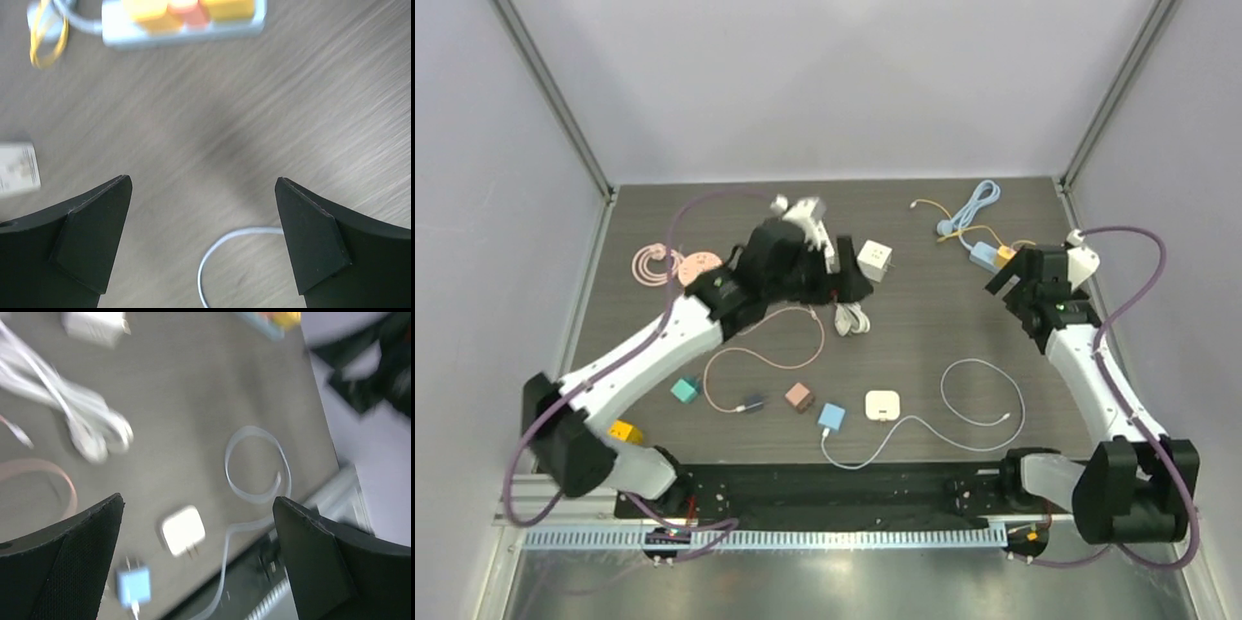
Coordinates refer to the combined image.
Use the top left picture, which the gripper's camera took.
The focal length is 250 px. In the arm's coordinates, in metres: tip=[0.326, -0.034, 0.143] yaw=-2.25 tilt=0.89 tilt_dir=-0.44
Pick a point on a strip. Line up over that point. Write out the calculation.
Strip: pixel (183, 24)
Going straight down, the gripper lands at: (237, 168)
Gap right in the image ~ -0.046 m
Gap up in the image ~ 0.140 m
Image right, in the arm's axes = (cos(yaw), sin(yaw)) = (cos(-2.25), sin(-2.25)) = (-0.628, -0.778)
Image up, in the arm's axes = (-sin(yaw), cos(yaw)) = (0.778, -0.628)
Move = gap right * image right + gap up * image up = -0.046 * (-0.628, -0.778) + 0.140 * (0.778, -0.628) = (0.138, -0.052) m
Goal = tip + move = (0.326, -0.034) + (0.138, -0.052) = (0.464, -0.086) m
Distance to move = sqrt(0.138**2 + (-0.052)**2) = 0.147 m
Lined up before moving (within 0.02 m)? 0.147 >= 0.02, so no
